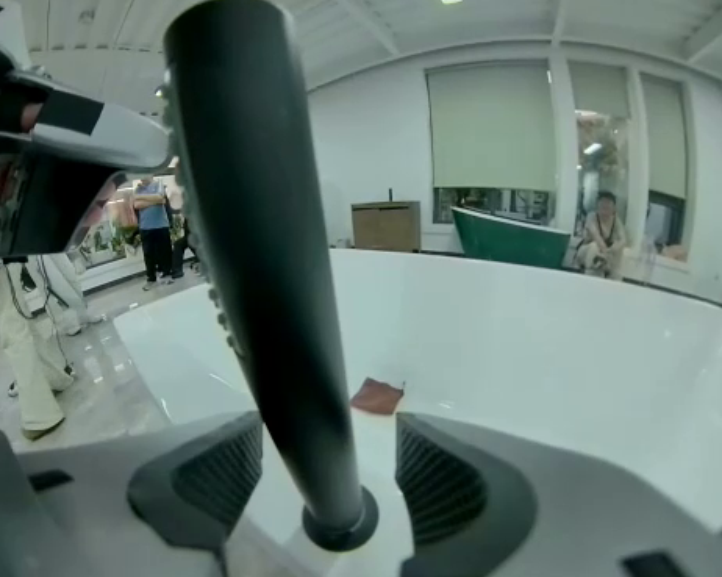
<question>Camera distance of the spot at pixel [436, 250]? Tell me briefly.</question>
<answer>316 cm.</answer>
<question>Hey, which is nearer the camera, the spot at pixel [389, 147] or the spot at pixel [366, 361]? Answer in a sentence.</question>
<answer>It looks like the spot at pixel [366, 361] is nearer.</answer>
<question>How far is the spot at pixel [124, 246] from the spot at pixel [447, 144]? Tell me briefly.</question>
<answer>Best guess: 519 cm.</answer>
